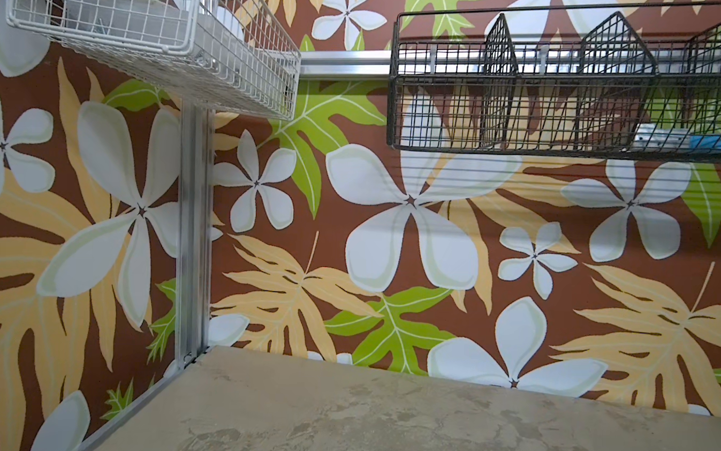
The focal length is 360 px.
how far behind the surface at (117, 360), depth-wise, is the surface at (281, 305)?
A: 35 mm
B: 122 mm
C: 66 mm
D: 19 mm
B

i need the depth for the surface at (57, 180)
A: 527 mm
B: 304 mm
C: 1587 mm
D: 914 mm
B

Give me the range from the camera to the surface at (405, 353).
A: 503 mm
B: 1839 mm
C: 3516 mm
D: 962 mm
A

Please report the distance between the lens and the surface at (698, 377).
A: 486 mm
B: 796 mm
A

